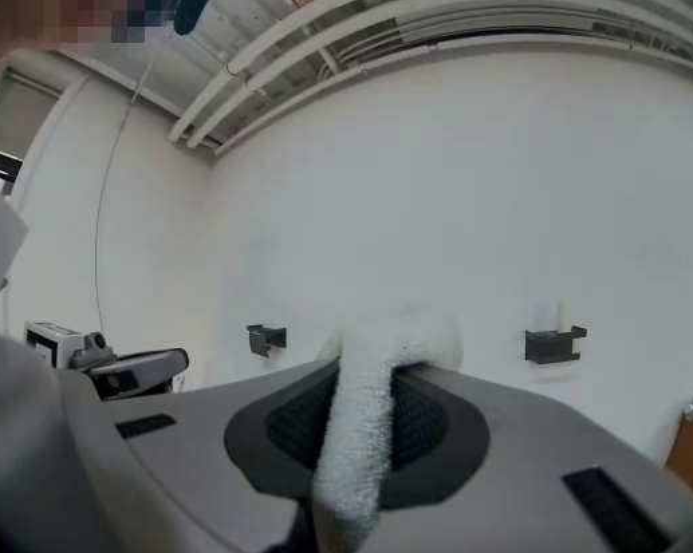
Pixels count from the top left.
Give the depth of point (x=296, y=99) relative to the camera. Use cm.

117.9

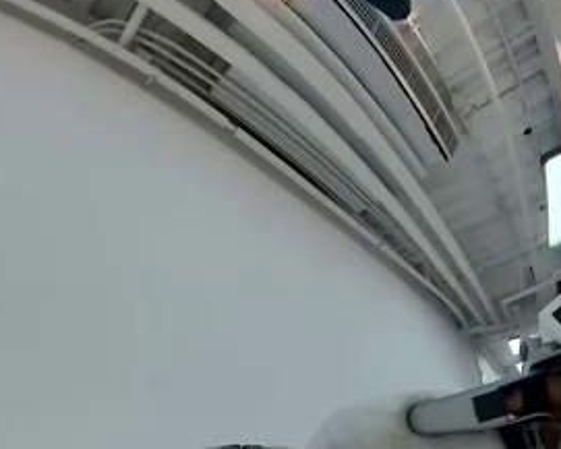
Give the depth of point (x=421, y=342) relative to the camera. Use cm.

261.7

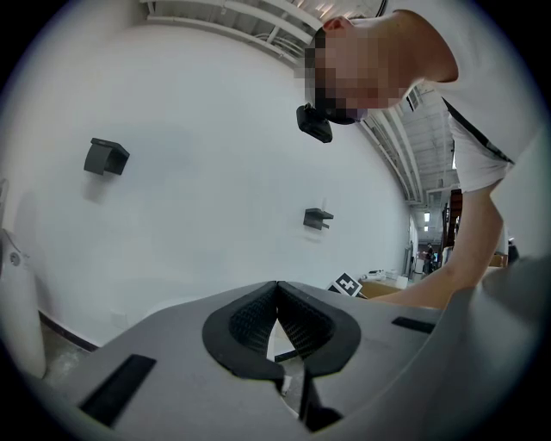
Give the depth of point (x=368, y=178) relative to the camera. Use cm.

146.8

